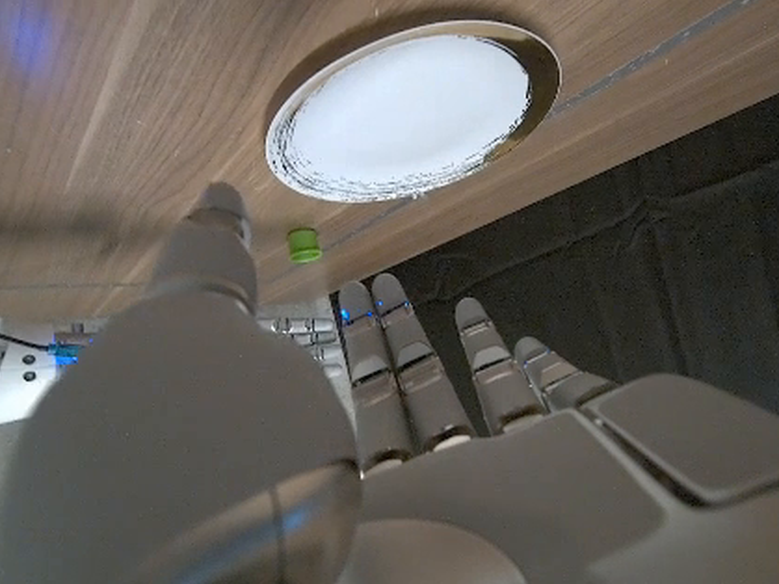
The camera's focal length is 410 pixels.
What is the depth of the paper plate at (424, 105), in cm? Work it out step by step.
Real size ~ 24.7 cm
Edges: (271, 166), (554, 58)
Apparent size = sqrt((554 - 271)**2 + (166 - 58)**2) = 303 px
Distance = focal length * real size / apparent size = 410 * 24.7 / 303 = 33.4 cm
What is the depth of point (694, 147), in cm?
54.9
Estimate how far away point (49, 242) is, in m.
0.46
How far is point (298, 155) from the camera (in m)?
0.38
